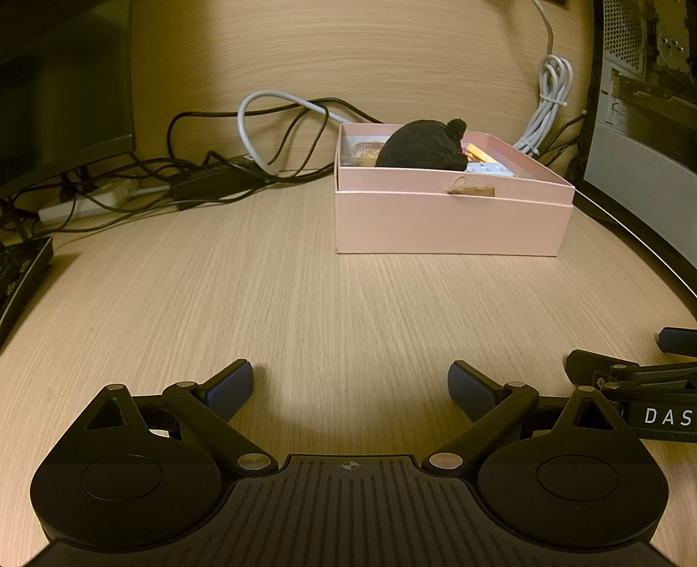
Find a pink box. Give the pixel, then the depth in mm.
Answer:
(449,223), 235 mm

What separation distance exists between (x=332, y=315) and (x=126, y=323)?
142 mm

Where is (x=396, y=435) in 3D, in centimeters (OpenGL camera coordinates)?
(2.0, -6.4, -13.3)

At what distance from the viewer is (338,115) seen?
357mm

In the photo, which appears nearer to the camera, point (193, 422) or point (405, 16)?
point (193, 422)

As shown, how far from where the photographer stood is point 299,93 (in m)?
0.349

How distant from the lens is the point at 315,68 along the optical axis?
33.1 cm

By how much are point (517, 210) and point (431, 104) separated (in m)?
0.226

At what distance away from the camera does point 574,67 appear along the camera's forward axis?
31.5cm

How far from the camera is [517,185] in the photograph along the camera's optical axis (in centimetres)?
21.8

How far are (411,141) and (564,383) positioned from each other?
204mm

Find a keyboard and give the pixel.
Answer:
(20, 275)

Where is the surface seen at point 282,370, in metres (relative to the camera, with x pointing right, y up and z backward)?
(-0.035, -0.041, -0.162)

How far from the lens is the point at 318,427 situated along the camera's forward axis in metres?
0.137

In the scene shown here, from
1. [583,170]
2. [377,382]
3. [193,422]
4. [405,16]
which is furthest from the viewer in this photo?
[583,170]

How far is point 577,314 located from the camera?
193mm

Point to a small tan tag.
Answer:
(473, 191)

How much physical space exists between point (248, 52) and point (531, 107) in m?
0.388

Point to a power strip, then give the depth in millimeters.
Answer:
(83, 203), 327 millimeters

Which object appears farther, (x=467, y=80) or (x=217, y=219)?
(x=467, y=80)

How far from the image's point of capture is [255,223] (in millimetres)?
293

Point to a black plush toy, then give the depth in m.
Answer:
(421, 146), 0.234 m
